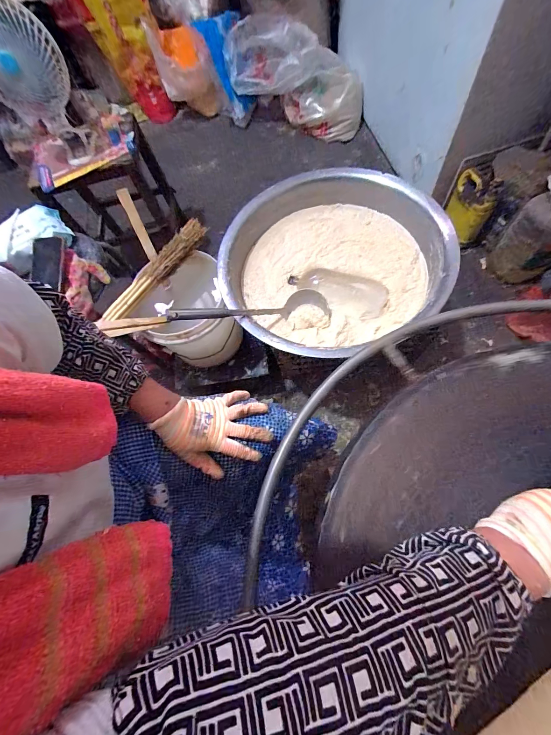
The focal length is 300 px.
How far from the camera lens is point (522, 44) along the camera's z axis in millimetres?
744

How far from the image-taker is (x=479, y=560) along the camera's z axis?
0.254m

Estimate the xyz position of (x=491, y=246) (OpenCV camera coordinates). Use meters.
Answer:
(0.734, -0.410, 1.023)

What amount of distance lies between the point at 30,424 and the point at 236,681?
20.5cm

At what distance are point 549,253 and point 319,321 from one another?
2.541 feet

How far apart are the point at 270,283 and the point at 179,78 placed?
1.408 metres

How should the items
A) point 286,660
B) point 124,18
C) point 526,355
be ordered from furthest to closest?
1. point 124,18
2. point 526,355
3. point 286,660

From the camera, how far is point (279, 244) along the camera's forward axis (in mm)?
820

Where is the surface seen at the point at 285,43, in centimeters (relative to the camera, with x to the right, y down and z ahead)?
(3.9, -133.2, 123.7)

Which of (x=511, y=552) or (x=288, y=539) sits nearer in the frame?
(x=511, y=552)

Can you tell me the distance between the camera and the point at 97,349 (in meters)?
0.404

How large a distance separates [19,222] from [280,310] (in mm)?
637

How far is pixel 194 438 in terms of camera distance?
1.444 feet

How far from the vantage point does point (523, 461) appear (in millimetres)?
364

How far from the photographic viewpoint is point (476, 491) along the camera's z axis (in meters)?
0.361

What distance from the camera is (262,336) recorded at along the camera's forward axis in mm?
649

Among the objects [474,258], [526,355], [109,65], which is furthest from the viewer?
[109,65]

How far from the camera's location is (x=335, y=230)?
31.67 inches

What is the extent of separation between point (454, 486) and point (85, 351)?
1.632 feet

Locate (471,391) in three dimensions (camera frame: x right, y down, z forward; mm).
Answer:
(263, 32, 403)

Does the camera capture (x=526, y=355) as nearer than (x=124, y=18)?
Yes

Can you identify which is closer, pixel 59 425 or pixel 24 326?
pixel 59 425

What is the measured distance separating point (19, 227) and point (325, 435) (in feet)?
2.718
